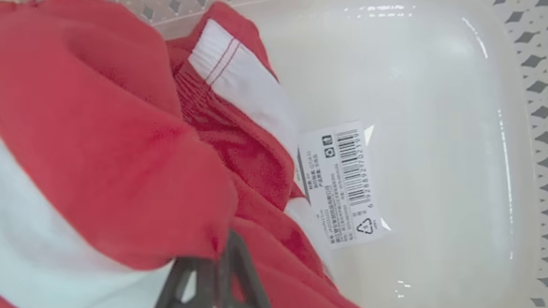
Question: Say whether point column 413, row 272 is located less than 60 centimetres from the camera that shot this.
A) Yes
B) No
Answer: A

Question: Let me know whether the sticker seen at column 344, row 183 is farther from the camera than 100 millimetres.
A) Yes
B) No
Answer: A

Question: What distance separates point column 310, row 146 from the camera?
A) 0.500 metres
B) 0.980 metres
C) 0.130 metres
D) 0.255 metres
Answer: D

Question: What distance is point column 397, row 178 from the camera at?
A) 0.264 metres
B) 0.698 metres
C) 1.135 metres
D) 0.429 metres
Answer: A

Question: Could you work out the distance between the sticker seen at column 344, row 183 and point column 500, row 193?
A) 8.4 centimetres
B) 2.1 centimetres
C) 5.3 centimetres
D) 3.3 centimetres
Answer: A

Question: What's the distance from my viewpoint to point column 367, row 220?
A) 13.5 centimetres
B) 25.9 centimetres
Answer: B

